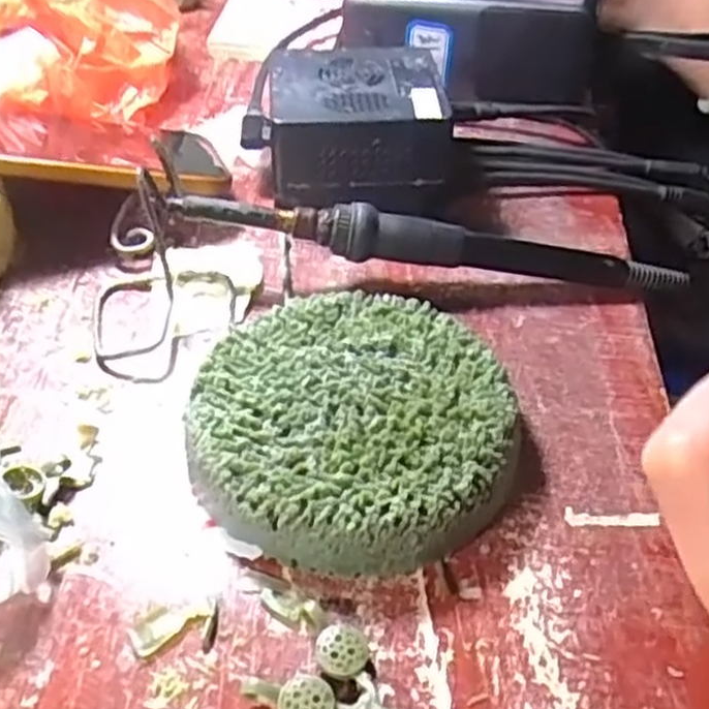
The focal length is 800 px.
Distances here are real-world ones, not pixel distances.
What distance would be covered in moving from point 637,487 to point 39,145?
0.31 meters

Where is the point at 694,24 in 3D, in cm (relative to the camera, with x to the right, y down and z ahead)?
(21.1, -20.5, 49.7)

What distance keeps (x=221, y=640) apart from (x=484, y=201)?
240 millimetres

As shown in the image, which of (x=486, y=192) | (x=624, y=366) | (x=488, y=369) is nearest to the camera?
(x=488, y=369)

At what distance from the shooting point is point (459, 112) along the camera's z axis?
0.38 meters

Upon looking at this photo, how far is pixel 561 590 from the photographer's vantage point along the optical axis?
0.746ft

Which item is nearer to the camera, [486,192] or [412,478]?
[412,478]

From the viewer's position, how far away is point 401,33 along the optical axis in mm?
422

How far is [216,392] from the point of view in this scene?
25.0 cm

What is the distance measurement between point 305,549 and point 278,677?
34 mm

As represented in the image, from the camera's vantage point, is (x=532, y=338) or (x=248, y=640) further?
(x=532, y=338)

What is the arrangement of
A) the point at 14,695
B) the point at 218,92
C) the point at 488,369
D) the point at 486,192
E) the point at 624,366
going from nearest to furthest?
the point at 14,695 < the point at 488,369 < the point at 624,366 < the point at 486,192 < the point at 218,92

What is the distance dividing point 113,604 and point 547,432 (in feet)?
0.49

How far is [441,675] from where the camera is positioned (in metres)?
0.21

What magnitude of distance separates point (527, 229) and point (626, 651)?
0.658 ft

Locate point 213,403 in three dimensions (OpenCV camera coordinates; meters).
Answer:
(-0.044, 0.015, 0.246)

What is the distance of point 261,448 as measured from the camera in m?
0.23

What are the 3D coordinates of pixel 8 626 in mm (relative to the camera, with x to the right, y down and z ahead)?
(-95, 75, 216)

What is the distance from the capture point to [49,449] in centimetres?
26.0

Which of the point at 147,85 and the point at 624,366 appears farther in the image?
the point at 147,85

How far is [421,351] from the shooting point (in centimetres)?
26.3

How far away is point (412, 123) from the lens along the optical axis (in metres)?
0.33

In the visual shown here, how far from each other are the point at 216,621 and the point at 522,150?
0.27 metres
